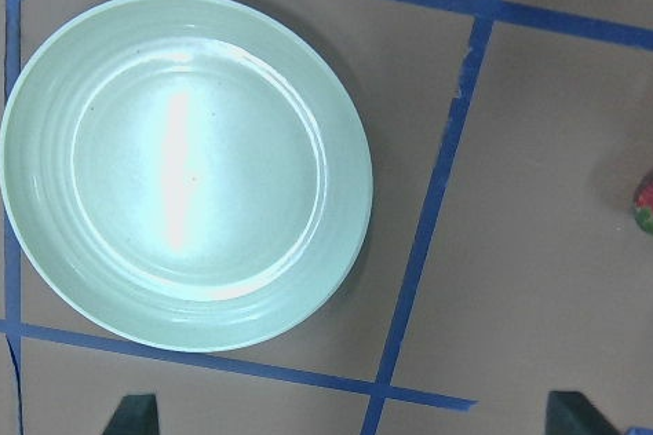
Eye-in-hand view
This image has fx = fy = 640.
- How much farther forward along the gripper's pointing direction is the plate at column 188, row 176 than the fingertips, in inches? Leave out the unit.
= 8.3
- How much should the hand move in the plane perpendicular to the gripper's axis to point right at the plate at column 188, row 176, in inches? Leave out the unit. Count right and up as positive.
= -3.2, +1.5
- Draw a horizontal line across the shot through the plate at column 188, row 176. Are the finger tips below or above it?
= below
